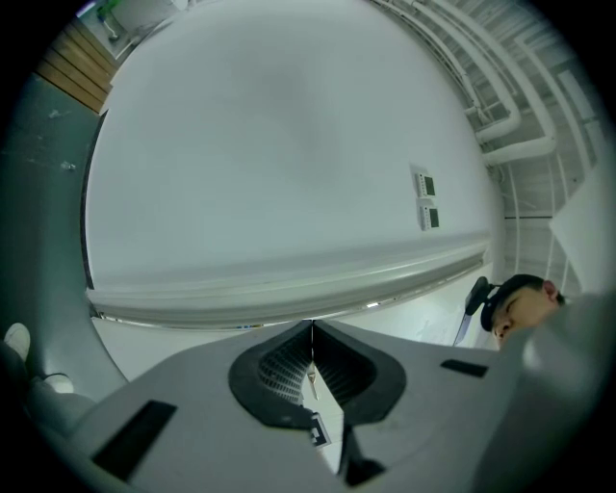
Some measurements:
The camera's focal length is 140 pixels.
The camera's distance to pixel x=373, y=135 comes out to 36 cm.
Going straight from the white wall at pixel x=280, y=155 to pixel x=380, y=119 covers 35 cm.
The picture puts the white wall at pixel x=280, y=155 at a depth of 33 cm.
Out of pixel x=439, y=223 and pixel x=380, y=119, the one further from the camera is pixel x=439, y=223.
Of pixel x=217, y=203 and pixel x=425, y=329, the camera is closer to pixel x=217, y=203.
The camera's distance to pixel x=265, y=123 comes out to 31 cm.
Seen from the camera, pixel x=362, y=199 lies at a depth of 36 cm.
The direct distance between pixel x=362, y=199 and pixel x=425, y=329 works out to 49 cm.
